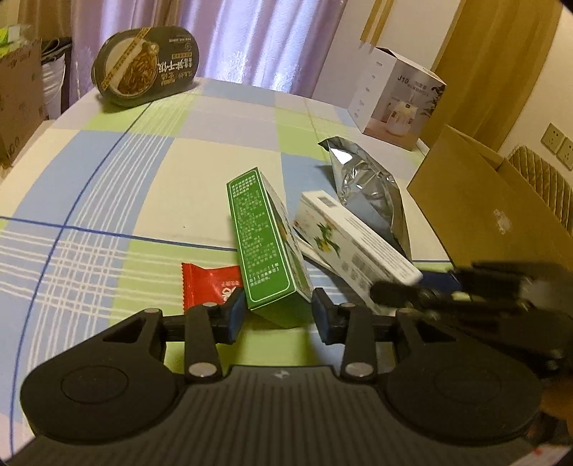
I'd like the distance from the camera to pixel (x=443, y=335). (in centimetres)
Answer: 7.0 cm
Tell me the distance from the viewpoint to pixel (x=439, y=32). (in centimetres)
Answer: 47.7 cm
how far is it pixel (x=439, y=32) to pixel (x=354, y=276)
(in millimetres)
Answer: 729 mm
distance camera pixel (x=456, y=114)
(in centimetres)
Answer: 63.3 cm
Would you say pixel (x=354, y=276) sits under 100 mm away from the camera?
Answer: no
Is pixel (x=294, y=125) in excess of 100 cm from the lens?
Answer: no
